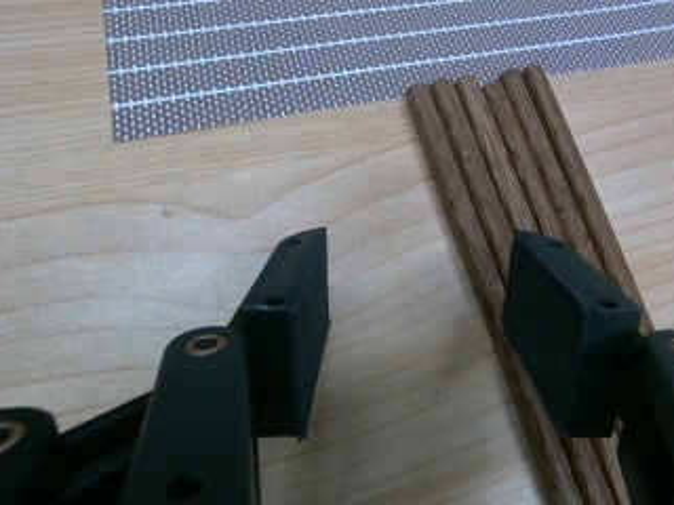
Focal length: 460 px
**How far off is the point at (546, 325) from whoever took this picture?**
3.0 in

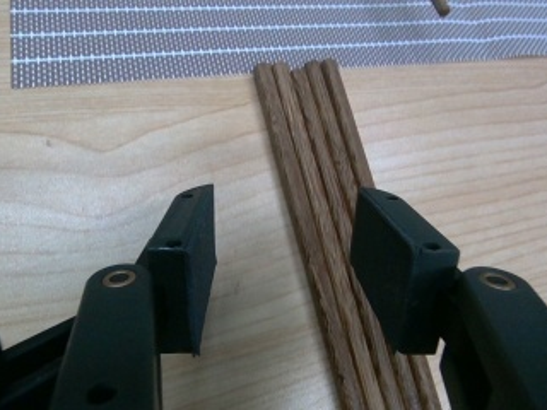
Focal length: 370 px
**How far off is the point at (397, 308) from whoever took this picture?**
3.2 in

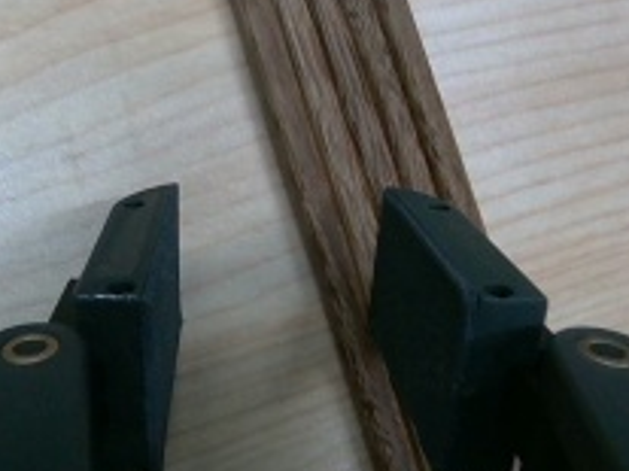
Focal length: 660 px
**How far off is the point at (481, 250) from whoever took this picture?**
3.3 in

